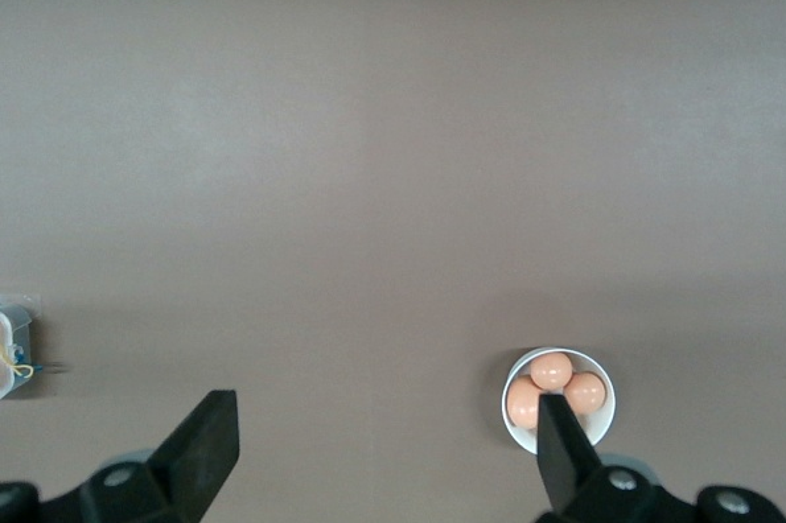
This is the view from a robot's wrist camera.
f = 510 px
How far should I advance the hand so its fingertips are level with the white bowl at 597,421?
35.0 centimetres
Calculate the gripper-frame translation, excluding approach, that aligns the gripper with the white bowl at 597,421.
19.5 centimetres to the right and 19.7 centimetres down
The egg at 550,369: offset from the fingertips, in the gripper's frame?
14.2 centimetres to the right, 13.6 centimetres down and 34.6 centimetres forward
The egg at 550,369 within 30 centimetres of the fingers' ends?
nope
